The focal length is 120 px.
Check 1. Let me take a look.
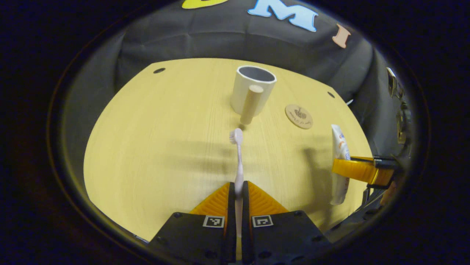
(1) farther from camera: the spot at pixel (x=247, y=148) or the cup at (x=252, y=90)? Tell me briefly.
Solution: Farther: the spot at pixel (x=247, y=148)
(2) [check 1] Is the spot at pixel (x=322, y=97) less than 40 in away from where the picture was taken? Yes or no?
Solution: yes
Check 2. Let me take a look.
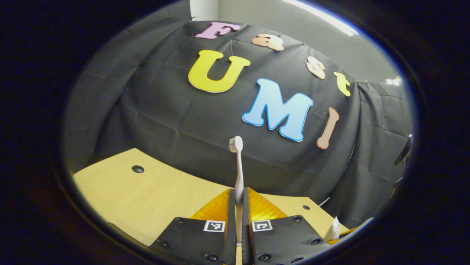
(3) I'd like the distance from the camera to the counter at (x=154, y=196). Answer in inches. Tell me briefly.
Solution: 11.4 in from the camera.
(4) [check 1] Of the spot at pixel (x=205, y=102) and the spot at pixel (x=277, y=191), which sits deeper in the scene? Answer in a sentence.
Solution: The spot at pixel (x=205, y=102), it's more distant.
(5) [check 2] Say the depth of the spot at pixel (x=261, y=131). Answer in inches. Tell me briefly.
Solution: 23.7 in.
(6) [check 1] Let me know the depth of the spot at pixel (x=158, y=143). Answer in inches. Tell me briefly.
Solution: Depth: 7.7 in.
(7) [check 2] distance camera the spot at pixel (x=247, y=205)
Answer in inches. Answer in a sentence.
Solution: The camera is 3.7 in from the spot at pixel (x=247, y=205).
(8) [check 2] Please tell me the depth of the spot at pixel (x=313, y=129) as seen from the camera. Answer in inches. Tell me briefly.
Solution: About 24.5 in.
